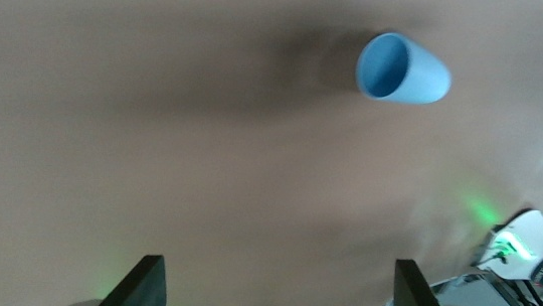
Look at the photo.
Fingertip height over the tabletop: 0.287 metres
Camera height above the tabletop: 0.374 metres
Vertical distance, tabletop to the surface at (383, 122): 0.000 metres
